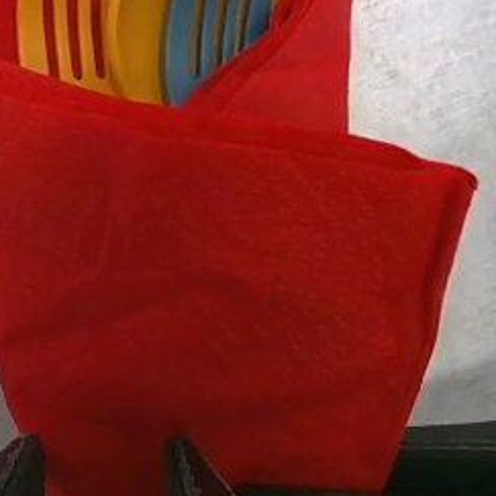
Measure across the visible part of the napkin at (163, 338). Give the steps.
True size: about 8.5 cm
Endpoints: (4, 394), (457, 236)
Apparent size = sqrt((457 - 4)^2 + (394 - 236)^2) = 480 px
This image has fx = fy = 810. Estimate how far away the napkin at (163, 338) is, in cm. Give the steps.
Depth = focal length * true size / apparent size = 810 * 8.5 / 480 = 14.3 cm
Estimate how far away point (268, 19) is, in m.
0.16
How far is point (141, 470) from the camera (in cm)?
15.1
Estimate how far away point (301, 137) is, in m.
0.12
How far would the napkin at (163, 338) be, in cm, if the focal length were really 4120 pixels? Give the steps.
Depth = focal length * true size / apparent size = 4120 * 8.5 / 480 = 73.0 cm
